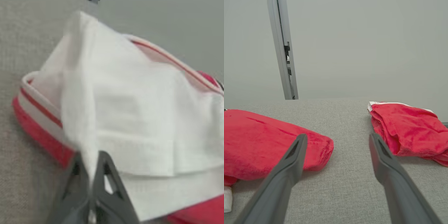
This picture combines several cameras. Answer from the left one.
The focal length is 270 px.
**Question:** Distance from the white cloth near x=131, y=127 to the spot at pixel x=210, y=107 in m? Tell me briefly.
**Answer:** 0.054 metres or so.

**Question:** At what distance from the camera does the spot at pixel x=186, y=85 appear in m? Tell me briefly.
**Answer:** About 0.152 metres.

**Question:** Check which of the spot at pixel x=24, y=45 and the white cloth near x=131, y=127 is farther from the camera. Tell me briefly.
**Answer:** The spot at pixel x=24, y=45 is farther.

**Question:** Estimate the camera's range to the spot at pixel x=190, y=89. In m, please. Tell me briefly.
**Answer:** I'd say 0.153 metres.

